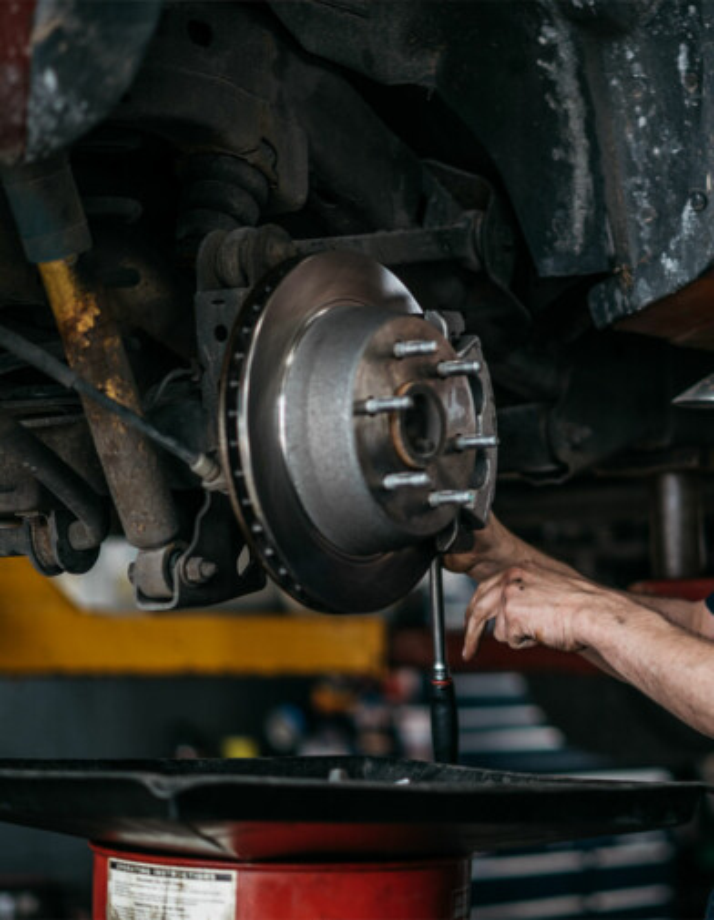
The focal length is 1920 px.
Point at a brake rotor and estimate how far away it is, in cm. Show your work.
Pixel: (352, 430)
Endpoints: (326, 252), (374, 609)
Apparent size = √((374 − 326)² + (609 − 252)²) = 360 px
Real size ≈ 31.7 cm
Depth = focal length × real size / apparent size = 1920 × 31.7 / 360 = 169.1 cm
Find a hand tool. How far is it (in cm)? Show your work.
Pixel: (441, 678)
Endpoints: (436, 558), (447, 762)
Apparent size = √((447 − 436)² + (762 − 558)²) = 204 px
Real size ≈ 19.9 cm
Depth = focal length × real size / apparent size = 1920 × 19.9 / 204 = 187.3 cm
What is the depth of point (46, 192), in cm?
160.4
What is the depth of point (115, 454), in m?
1.77
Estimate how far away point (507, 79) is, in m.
1.94
